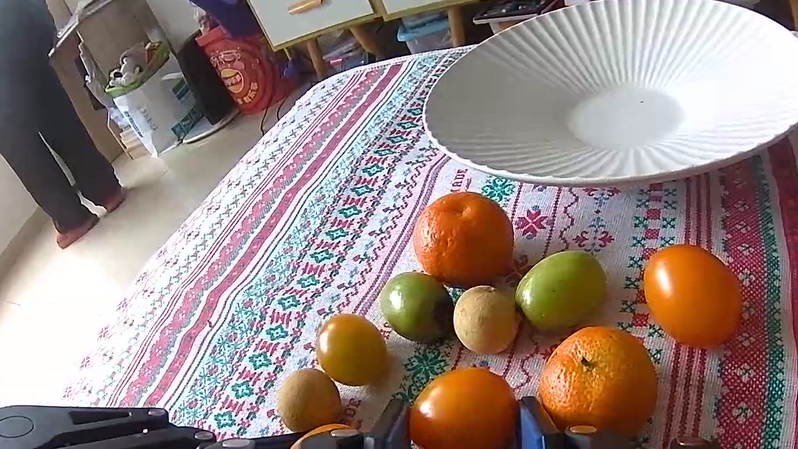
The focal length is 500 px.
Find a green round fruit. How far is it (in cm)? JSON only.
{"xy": [416, 304], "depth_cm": 19.0}
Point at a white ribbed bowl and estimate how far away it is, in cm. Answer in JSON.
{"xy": [629, 89], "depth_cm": 26.5}
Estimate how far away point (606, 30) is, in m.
0.28
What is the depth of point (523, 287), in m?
0.18
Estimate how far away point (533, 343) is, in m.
0.19
